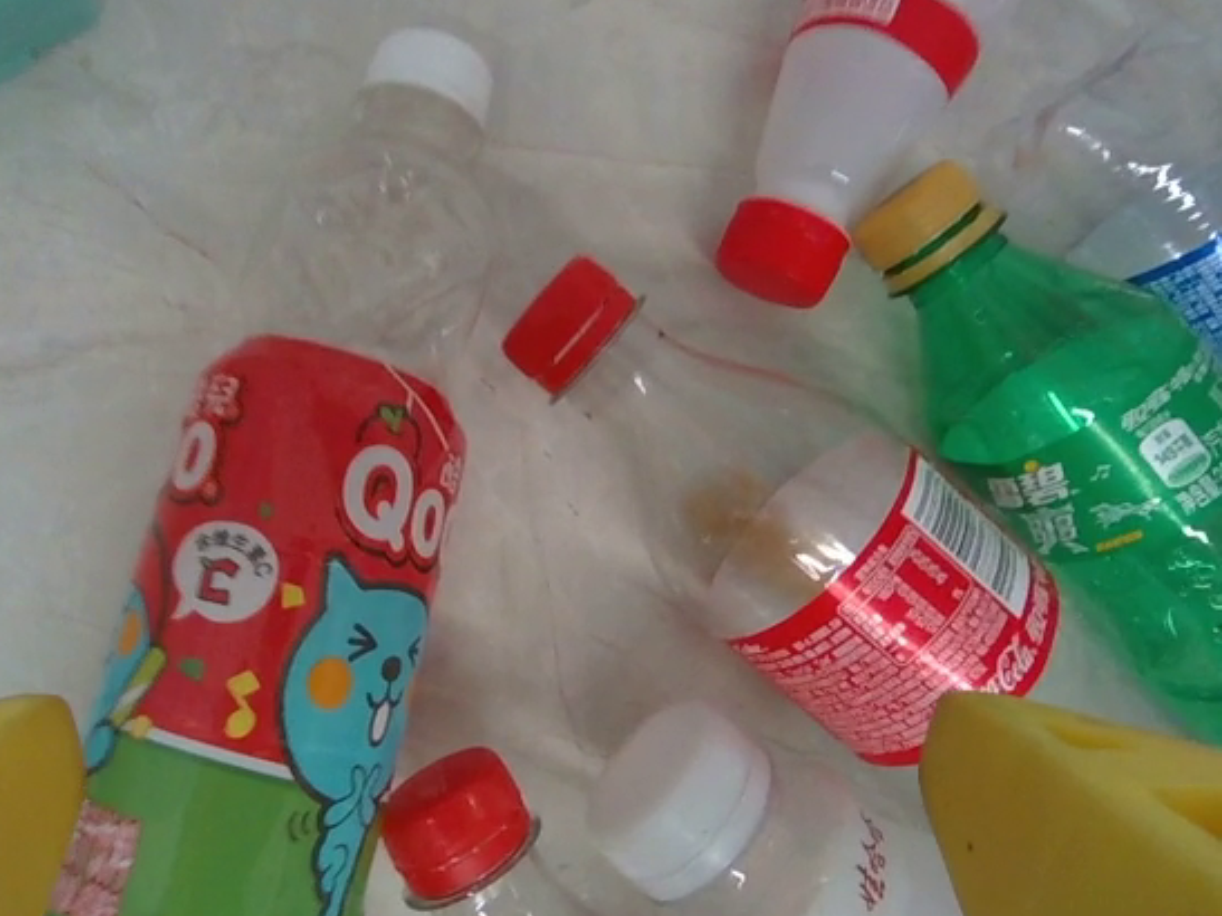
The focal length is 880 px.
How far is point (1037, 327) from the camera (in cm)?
20.5
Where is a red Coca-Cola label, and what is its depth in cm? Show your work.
Position in the image: (941, 608)
Edge pixels: (822, 726), (1005, 536)
Span in the image = sqrt((1005 - 822)^2 + (726 - 536)^2) = 264 px
Real span ≈ 5.7 cm
Depth = focal length * real span / span in the image = 880 * 5.7 / 264 = 19.0 cm
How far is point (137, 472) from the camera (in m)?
0.214
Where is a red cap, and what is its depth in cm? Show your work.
Position in the image: (454, 821)
Edge pixels: (392, 860), (517, 791)
Span in the image = sqrt((517 - 392)^2 + (860 - 791)^2) = 143 px
Real span ≈ 2.8 cm
Depth = focal length * real span / span in the image = 880 * 2.8 / 143 = 17.2 cm
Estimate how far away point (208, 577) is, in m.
0.156
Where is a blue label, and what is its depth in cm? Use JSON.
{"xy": [1189, 280], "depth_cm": 21.3}
